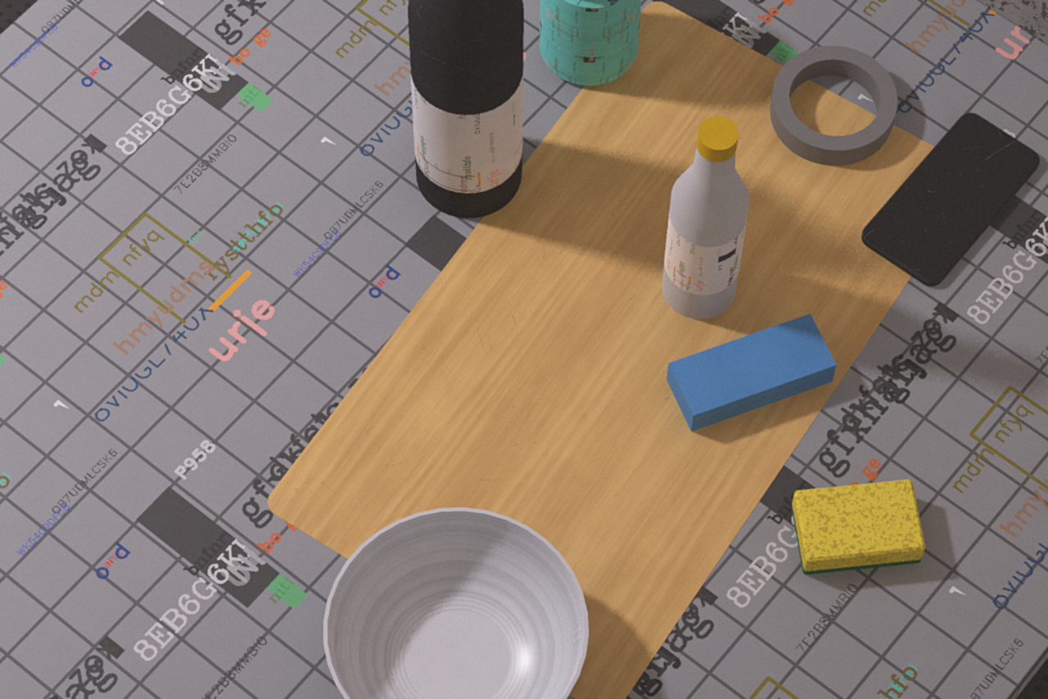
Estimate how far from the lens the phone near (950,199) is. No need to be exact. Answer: 2.3 meters
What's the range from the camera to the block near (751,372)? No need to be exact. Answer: 2.2 meters
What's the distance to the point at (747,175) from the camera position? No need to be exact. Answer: 2.3 meters
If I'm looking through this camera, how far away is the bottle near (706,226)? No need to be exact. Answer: 2.1 meters
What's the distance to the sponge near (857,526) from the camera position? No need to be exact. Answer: 2.1 meters
